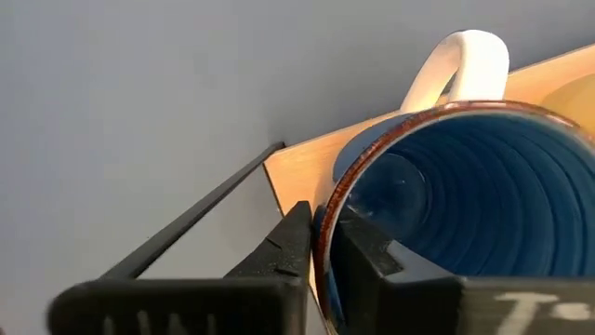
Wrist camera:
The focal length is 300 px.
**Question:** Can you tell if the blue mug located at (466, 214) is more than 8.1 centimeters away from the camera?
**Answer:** Yes.

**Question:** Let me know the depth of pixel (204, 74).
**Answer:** 22.3 centimeters, roughly.

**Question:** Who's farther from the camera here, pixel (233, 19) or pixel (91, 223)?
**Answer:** That's pixel (91, 223).

